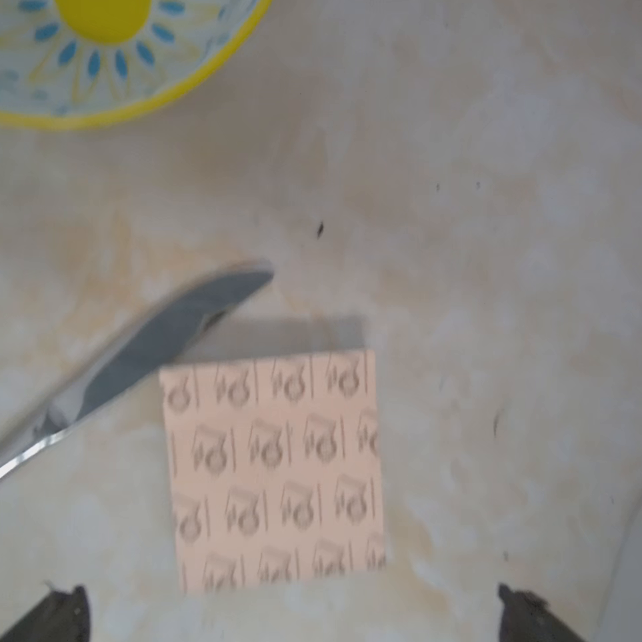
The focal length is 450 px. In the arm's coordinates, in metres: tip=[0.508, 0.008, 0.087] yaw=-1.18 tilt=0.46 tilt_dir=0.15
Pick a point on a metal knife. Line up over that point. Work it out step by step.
Metal knife: at (49, 426)
Going straight down, the gripper lands at: (246, 487)
Gap right in the image ≈ -0.072 m
Gap up in the image ≈ 0.022 m
Image right, in the arm's axes = (cos(yaw), sin(yaw)) = (cos(-1.18), sin(-1.18)) = (0.381, -0.925)
Image up, in the arm's axes = (-sin(yaw), cos(yaw)) = (0.925, 0.381)
Move = gap right × image right + gap up × image up = -0.072 × (0.381, -0.925) + 0.022 × (0.925, 0.381) = (-0.007, 0.075) m
Goal = tip + move = (0.508, 0.008) + (-0.007, 0.075) = (0.501, 0.083) m
Length of the move = √((-0.007)² + 0.075²) = 0.075 m
Lined up before moving (within 0.02 m)? 0.075 ≥ 0.02, so no
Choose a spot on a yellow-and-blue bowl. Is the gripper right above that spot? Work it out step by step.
Yellow-and-blue bowl: at (41, 20)
Going straight down, the gripper lands at: (246, 487)
Gap right in the image ≈ -0.069 m
Gap up in the image ≈ 0.152 m
Image right, in the arm's axes = (cos(yaw), sin(yaw)) = (cos(-1.18), sin(-1.18)) = (0.381, -0.925)
Image up, in the arm's axes = (-sin(yaw), cos(yaw)) = (0.925, 0.381)
Move = gap right × image right + gap up × image up = -0.069 × (0.381, -0.925) + 0.152 × (0.925, 0.381) = (0.114, 0.122) m
Goal = tip + move = (0.508, 0.008) + (0.114, 0.122) = (0.622, 0.130) m
Length of the move = √(0.114² + 0.122²) = 0.167 m
Lined up (within 0.02 m)? 0.167 ≥ 0.02, so no
